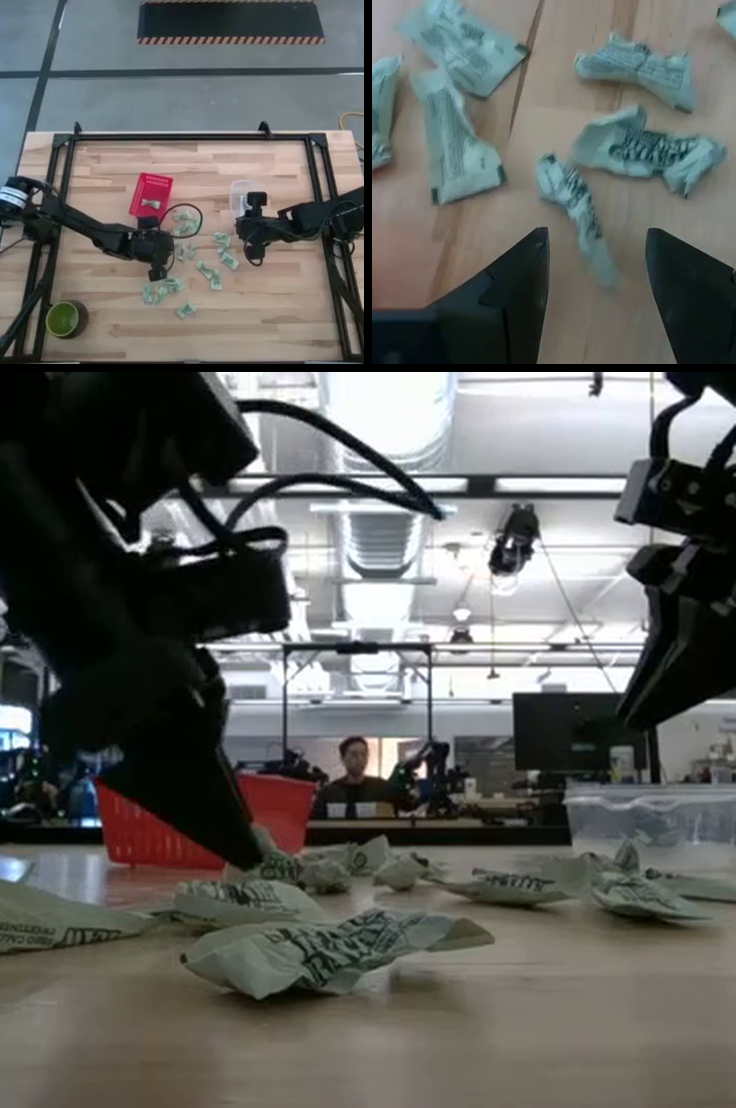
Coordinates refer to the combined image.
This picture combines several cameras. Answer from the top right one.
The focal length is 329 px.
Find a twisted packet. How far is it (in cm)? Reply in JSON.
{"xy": [574, 198], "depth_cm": 11.8}
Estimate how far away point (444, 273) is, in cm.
12.7
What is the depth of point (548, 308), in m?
0.12
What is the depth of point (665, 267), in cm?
8.8
